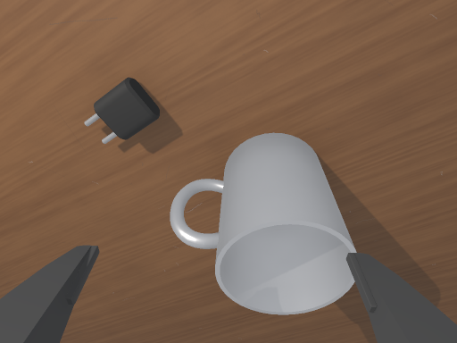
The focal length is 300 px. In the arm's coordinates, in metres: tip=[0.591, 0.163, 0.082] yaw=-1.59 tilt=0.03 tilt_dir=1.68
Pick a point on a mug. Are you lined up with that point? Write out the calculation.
Mug: at (276, 254)
Spot straight below the gripper: (233, 113)
Offset right in the picture: about 0.041 m
Offset up in the picture: about -0.100 m
Picture right, in the arm's axes = (cos(yaw), sin(yaw)) = (cos(-1.59), sin(-1.59)) = (-0.019, -1.000)
Picture up, in the arm's axes = (-sin(yaw), cos(yaw)) = (1.000, -0.019)
Move = offset right * picture right + offset up * picture up = 0.041 * (-0.019, -1.000) + (-0.100) * (1.000, -0.019) = (-0.101, -0.039) m
Target = tip + move = (0.591, 0.163) + (-0.101, -0.039) = (0.490, 0.124) m
Length of the move = sqrt((-0.101)^2 + (-0.039)^2) = 0.108 m
Lined up (within 0.02 m)? 0.108 >= 0.02, so no
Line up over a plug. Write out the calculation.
Plug: at (125, 110)
Spot straight below the gripper: (233, 113)
Offset right in the picture: about -0.081 m
Offset up in the picture: about 0.006 m
Picture right, in the arm's axes = (cos(yaw), sin(yaw)) = (cos(-1.59), sin(-1.59)) = (-0.019, -1.000)
Picture up, in the arm's axes = (-sin(yaw), cos(yaw)) = (1.000, -0.019)
Move = offset right * picture right + offset up * picture up = -0.081 * (-0.019, -1.000) + 0.006 * (1.000, -0.019) = (0.008, 0.081) m
Target = tip + move = (0.591, 0.163) + (0.008, 0.081) = (0.599, 0.244) m
Length of the move = sqrt(0.008^2 + 0.081^2) = 0.081 m
Lined up to begin with (within 0.02 m)? 0.081 >= 0.02, so no
